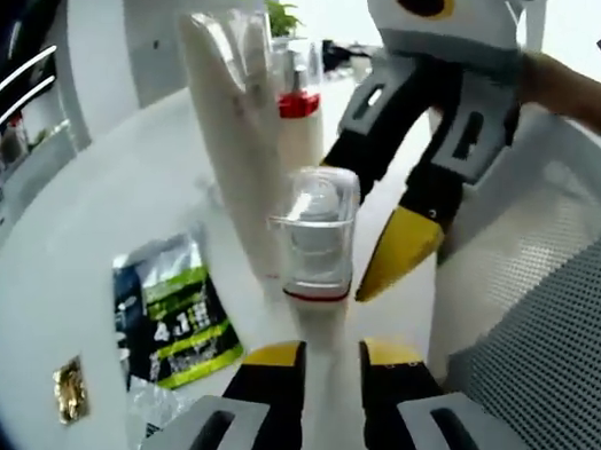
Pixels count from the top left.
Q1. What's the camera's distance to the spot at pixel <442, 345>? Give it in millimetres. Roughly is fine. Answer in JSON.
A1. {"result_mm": 144}

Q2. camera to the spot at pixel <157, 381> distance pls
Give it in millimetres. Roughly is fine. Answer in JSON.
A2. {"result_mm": 131}

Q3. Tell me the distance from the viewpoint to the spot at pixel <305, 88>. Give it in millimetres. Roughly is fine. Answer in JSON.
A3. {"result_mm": 127}

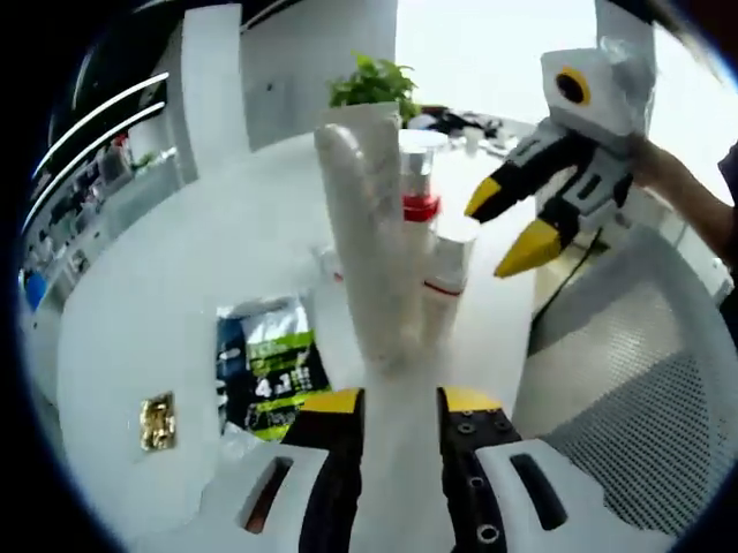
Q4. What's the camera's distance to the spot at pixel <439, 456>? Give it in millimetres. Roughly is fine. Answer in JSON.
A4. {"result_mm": 145}

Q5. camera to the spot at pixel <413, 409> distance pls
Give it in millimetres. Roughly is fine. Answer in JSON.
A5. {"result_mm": 174}

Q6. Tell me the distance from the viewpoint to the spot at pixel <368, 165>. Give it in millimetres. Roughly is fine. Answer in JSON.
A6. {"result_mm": 87}

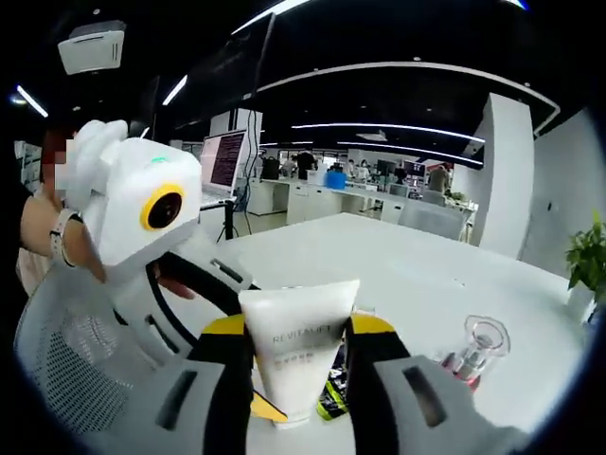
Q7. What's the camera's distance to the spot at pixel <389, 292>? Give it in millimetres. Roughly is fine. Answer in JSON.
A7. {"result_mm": 403}

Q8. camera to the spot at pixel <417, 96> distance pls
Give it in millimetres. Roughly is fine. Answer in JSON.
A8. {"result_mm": 2395}

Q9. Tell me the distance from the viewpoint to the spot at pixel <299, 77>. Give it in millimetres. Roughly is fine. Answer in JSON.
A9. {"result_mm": 2669}

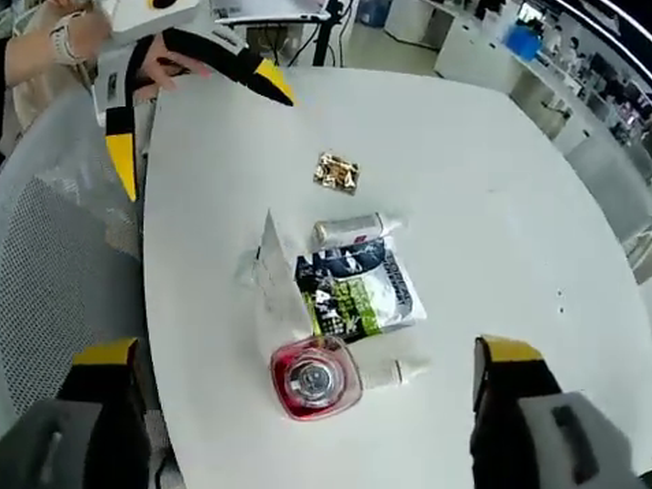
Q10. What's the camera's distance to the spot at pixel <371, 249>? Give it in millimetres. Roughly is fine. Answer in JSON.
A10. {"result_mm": 358}

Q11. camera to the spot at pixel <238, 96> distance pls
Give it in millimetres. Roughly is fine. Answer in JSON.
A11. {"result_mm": 476}

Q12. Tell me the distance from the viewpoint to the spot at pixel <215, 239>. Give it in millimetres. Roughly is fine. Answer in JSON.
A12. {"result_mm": 322}

